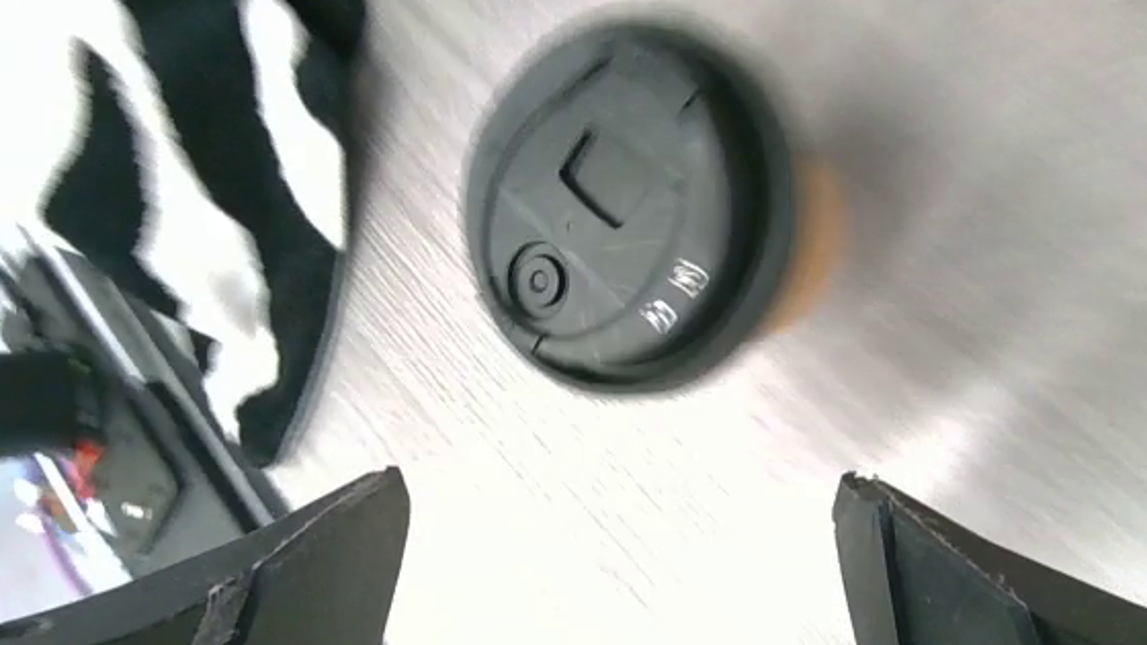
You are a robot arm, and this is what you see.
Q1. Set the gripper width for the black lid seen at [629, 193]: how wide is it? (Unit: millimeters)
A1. Roughly 81mm

